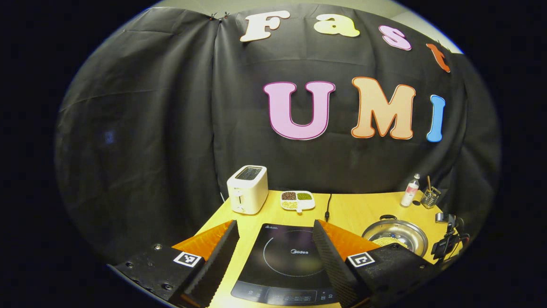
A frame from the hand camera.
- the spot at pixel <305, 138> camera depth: 667 millimeters
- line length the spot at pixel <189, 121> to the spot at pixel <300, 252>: 735 millimeters
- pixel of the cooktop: <288, 262>
